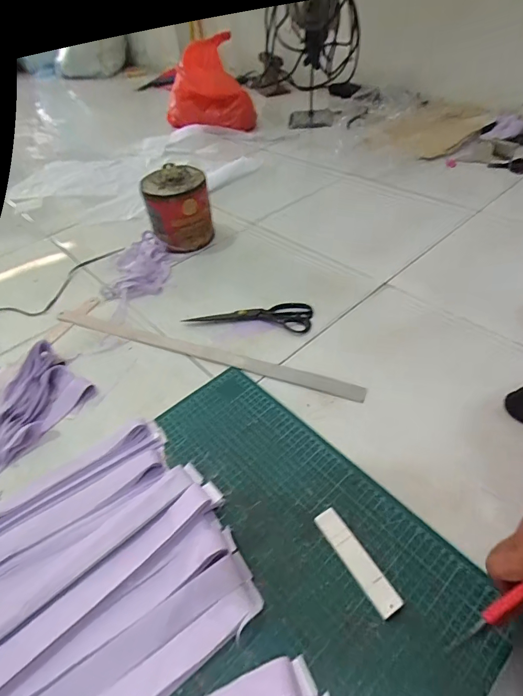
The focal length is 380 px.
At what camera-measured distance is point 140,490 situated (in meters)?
0.48

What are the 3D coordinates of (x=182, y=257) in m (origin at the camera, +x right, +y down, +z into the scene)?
(-0.184, -0.212, 0.894)

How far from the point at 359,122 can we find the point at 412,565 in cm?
138.0

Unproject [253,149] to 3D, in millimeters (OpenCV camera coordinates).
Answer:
(-28, -732, 1409)

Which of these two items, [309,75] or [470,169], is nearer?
[470,169]

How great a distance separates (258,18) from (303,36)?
0.32 metres

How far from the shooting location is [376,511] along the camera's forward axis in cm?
46.5

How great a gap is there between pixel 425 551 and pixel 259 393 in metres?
0.30

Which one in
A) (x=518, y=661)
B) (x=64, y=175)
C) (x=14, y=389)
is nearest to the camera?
(x=518, y=661)

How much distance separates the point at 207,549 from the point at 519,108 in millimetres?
1906

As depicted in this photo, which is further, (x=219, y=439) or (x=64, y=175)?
(x=64, y=175)

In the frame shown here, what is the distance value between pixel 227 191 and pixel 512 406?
1.05 metres

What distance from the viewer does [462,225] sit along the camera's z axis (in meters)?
0.93

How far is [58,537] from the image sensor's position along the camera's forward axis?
1.489 ft

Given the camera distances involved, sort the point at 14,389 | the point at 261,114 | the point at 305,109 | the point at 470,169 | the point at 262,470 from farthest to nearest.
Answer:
the point at 261,114
the point at 305,109
the point at 470,169
the point at 14,389
the point at 262,470

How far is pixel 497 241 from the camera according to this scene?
0.87 metres

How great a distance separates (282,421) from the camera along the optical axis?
565mm

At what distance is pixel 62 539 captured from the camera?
1.482 ft

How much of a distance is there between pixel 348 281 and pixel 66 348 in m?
0.58

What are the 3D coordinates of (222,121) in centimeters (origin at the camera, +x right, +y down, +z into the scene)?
(-14.7, -86.9, 146.5)

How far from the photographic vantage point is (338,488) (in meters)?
0.49

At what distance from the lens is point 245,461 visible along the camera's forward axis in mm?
525

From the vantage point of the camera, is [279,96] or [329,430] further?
[279,96]
